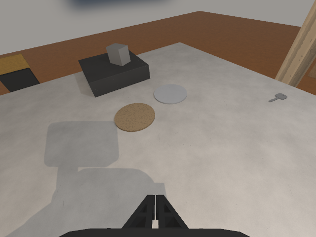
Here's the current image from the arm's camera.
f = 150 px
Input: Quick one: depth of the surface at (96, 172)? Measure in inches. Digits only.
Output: 10.3
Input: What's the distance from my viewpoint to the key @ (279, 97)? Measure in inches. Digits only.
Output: 14.6
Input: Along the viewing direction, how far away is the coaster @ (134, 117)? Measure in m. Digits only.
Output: 0.353
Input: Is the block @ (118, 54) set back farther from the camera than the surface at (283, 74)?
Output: No
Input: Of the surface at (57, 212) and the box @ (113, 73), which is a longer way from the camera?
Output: box @ (113, 73)
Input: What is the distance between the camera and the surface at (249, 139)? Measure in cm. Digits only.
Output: 29.1
